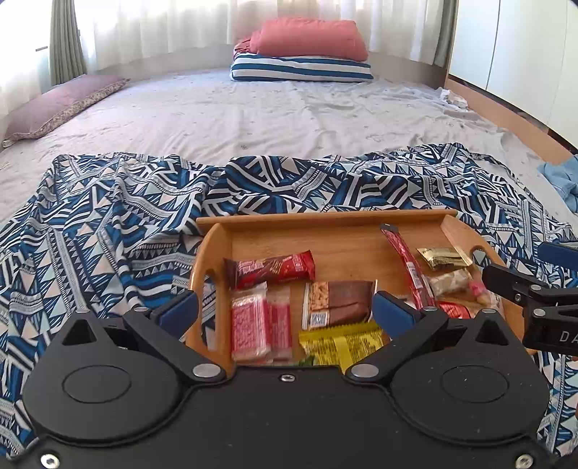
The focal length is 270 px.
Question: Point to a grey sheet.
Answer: (x=253, y=119)

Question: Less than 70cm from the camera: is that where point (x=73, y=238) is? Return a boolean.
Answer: true

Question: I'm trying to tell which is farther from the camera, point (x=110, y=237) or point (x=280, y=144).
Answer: point (x=280, y=144)

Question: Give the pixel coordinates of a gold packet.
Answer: (x=444, y=256)

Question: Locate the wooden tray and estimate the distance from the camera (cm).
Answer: (x=325, y=220), 32.6cm

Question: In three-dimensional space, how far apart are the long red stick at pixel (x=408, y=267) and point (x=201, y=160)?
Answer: 38.2cm

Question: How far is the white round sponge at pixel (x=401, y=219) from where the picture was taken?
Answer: I don't see the white round sponge anywhere in the frame.

